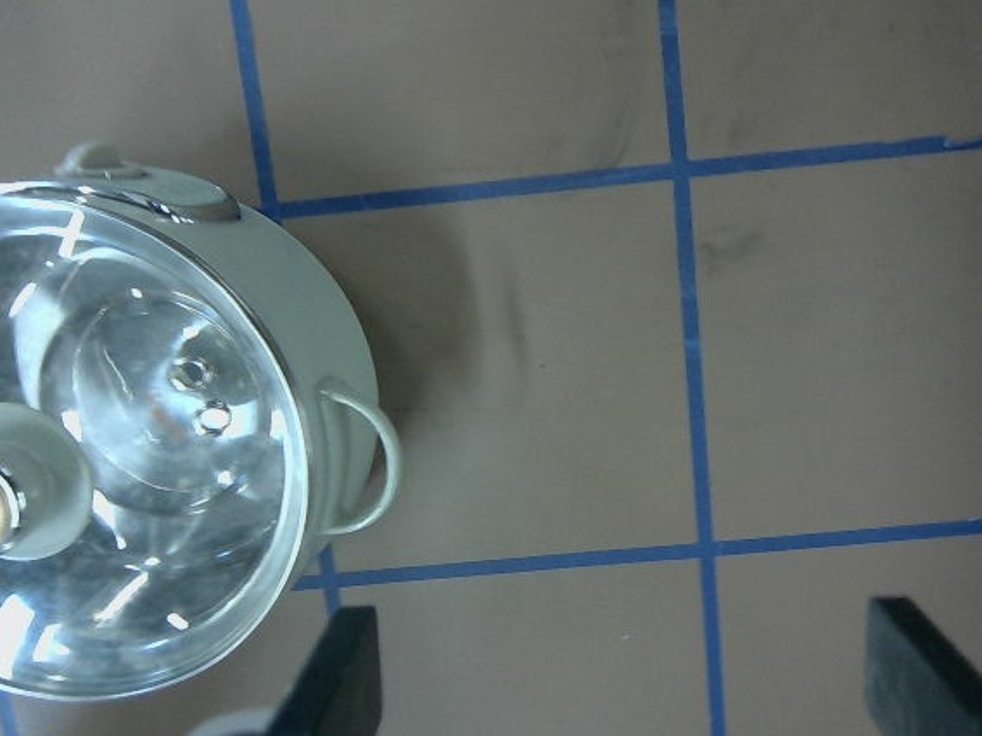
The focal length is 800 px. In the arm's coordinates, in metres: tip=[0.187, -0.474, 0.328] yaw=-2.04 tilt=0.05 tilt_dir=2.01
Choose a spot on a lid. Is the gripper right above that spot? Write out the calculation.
Lid: pixel (170, 475)
Going straight down, the gripper lands at: (595, 344)
Error right in the image ≈ -0.233 m
Error up in the image ≈ -0.060 m
Image right, in the arm's axes = (cos(yaw), sin(yaw)) = (cos(-2.04), sin(-2.04)) = (-0.452, -0.892)
Image up, in the arm's axes = (-sin(yaw), cos(yaw)) = (0.892, -0.452)
Move = error right × image right + error up × image up = -0.233 × (-0.452, -0.892) + (-0.060) × (0.892, -0.452) = (0.052, 0.235) m
Goal = tip + move = (0.187, -0.474) + (0.052, 0.235) = (0.239, -0.239) m
Length of the move = √(0.052² + 0.235²) = 0.241 m
Lined up (within 0.02 m)? 0.241 ≥ 0.02, so no
